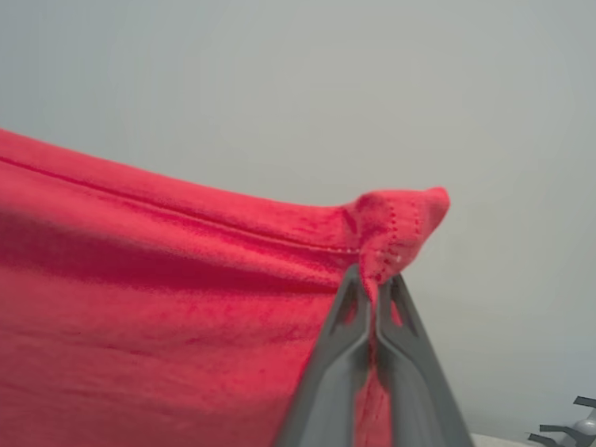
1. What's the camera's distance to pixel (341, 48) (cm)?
42.5 cm.
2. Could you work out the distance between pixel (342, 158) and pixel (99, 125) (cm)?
34.1 cm.
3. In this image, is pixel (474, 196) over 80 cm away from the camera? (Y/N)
N.
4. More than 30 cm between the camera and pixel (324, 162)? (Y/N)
Y.
